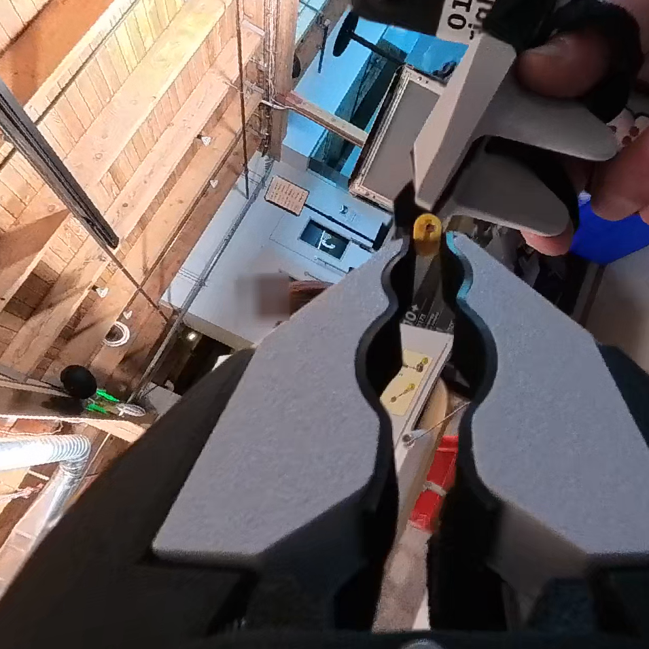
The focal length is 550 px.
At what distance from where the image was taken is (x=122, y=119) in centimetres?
501.2

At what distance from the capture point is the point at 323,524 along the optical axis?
69 millimetres

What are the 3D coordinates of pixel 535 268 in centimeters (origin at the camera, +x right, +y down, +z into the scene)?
(28.8, -7.9, 68.6)

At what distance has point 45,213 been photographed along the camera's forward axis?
15.813 ft

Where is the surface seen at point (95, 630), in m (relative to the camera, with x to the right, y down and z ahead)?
(-0.022, 0.031, 0.063)

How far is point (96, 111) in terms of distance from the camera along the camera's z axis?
4964 millimetres

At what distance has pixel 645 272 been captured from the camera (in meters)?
0.544

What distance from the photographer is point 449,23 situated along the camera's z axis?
0.255 metres

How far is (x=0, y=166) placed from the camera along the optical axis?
4.229 metres

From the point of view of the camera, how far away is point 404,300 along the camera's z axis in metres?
0.126

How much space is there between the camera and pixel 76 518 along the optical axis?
75 millimetres
